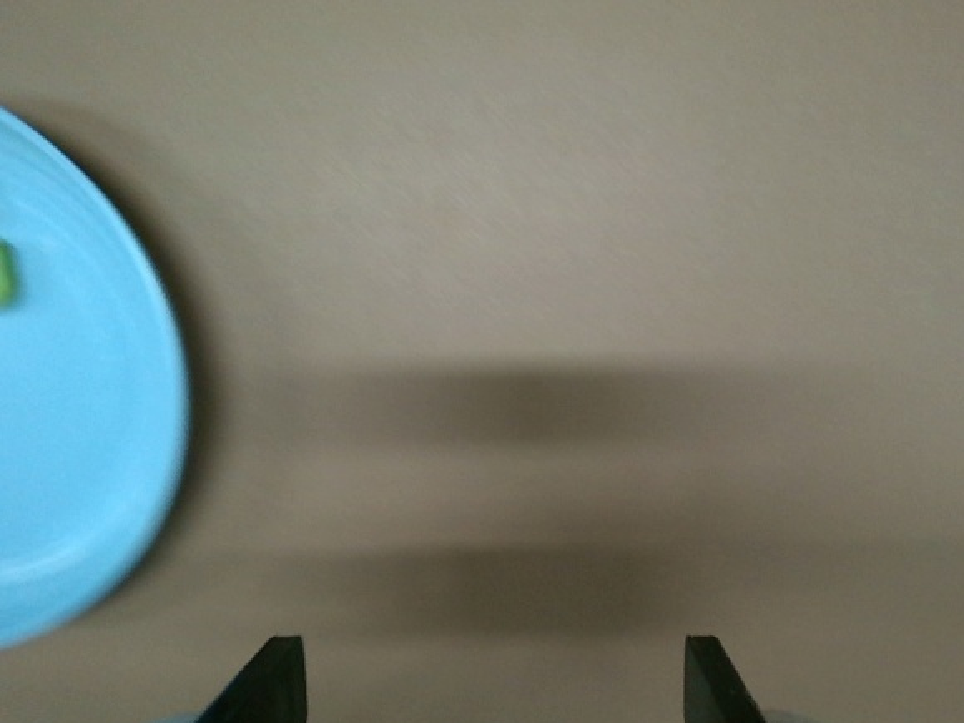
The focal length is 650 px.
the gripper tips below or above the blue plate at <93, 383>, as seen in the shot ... Below
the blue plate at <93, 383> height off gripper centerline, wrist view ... Up: 65 mm
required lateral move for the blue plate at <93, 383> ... Left
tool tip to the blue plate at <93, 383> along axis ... 72 mm
